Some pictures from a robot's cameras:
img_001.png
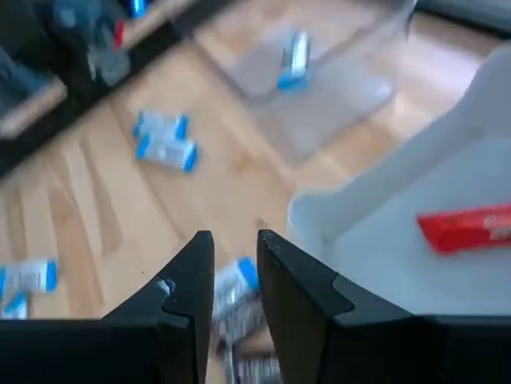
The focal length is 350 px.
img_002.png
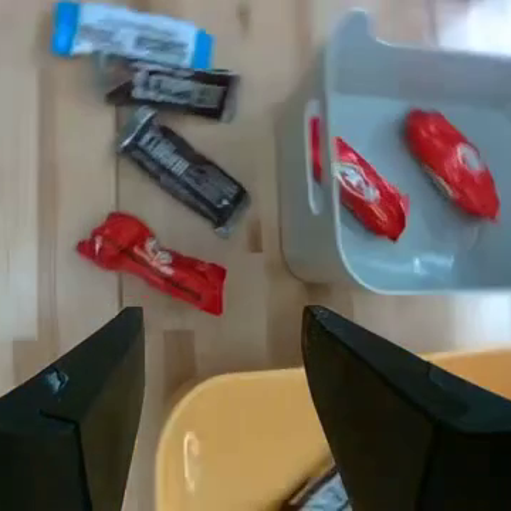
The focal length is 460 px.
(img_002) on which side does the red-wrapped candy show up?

left

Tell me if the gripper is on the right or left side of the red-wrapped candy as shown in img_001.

left

